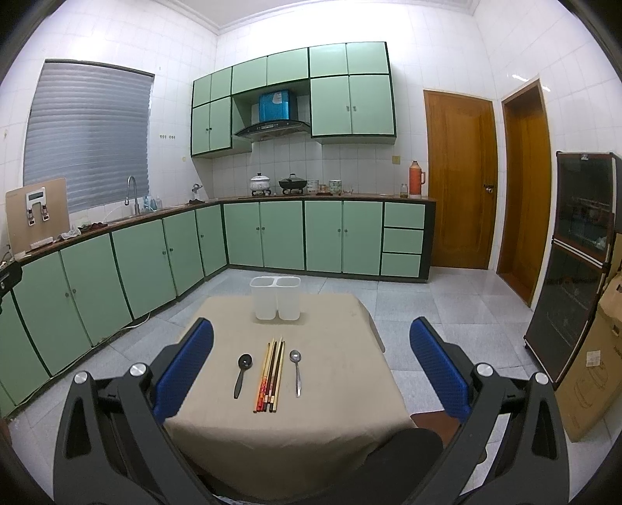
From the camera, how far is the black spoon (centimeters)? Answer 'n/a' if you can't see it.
49

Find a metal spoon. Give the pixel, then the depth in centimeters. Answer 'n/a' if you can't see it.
x=297, y=368, 52 cm

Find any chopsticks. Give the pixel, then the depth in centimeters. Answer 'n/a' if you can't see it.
x=271, y=376, 49 cm

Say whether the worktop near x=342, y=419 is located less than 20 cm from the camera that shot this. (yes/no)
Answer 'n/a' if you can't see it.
no

